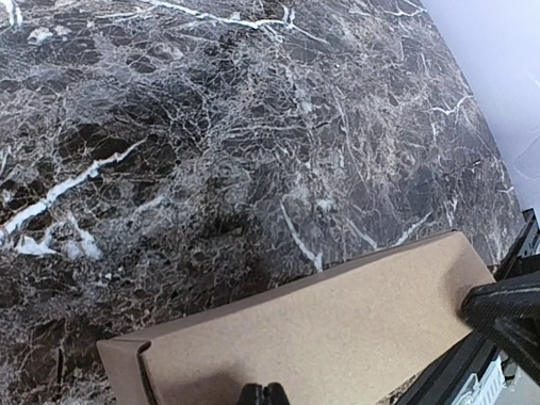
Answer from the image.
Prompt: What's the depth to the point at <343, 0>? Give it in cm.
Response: 38 cm.

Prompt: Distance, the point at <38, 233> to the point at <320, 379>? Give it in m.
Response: 0.14 m.

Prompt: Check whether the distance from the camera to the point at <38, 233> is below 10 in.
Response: Yes.

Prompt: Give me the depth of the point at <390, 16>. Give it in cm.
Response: 45 cm.

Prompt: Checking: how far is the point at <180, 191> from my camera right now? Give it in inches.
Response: 8 in.

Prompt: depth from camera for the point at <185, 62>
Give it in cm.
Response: 23 cm.

